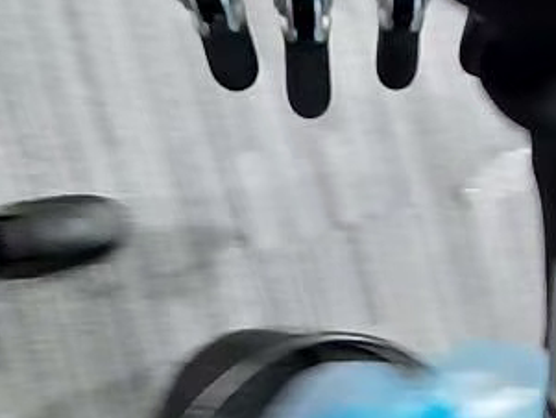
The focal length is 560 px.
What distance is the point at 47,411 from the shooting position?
1.762ft

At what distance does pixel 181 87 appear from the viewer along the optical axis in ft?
1.95

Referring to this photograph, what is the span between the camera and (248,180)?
606 millimetres

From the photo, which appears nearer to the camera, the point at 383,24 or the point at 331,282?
the point at 383,24

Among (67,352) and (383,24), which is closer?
(383,24)

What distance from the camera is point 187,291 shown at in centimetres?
57.8

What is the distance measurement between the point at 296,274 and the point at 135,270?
16.2cm

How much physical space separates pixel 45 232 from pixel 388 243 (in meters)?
0.35

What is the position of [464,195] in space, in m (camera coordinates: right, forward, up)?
(0.240, 0.688, 0.018)

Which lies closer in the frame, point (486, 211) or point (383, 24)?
point (383, 24)

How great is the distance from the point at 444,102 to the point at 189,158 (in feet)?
1.08

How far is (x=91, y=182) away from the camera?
0.56 m

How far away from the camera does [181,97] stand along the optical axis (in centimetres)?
59.3

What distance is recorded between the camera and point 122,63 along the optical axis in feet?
1.90

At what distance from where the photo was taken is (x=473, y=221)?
27.13 inches

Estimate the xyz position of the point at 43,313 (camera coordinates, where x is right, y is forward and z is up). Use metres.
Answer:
(-0.207, 0.542, -0.094)

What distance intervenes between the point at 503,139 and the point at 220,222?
397 mm

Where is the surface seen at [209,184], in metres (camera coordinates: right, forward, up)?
(-0.068, 0.593, 0.026)

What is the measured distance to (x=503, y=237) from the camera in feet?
2.30

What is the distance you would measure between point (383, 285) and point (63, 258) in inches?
13.08
